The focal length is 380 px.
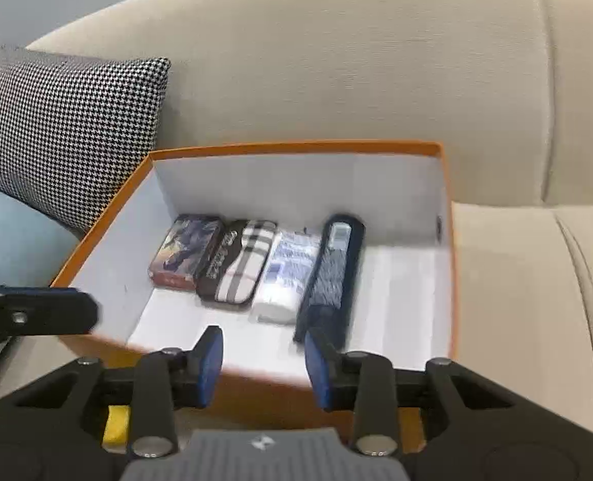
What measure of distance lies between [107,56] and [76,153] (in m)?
0.16

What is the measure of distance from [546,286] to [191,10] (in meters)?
0.51

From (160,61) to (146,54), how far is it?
0.242 feet

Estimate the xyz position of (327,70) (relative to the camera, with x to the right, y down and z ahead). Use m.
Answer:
(0.038, -0.191, 0.406)

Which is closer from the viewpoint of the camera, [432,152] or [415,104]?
[432,152]

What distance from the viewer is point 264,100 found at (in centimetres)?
43.5

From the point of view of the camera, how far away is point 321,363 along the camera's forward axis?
4.04 inches

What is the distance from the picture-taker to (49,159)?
41.8cm

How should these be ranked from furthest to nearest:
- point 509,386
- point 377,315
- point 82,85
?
point 82,85, point 377,315, point 509,386

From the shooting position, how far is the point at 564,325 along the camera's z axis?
288 millimetres

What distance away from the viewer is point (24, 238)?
16.15 inches

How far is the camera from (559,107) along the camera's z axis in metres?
0.36

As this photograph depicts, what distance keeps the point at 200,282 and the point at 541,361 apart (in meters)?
0.32

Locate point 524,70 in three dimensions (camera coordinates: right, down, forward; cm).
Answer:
(26.3, -19.2, 35.2)

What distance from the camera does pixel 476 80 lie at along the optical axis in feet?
1.22

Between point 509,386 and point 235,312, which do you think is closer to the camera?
point 509,386

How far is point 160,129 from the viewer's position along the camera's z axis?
1.570 feet

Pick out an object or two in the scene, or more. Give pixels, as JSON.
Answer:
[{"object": "orange box", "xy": [449, 289]}]
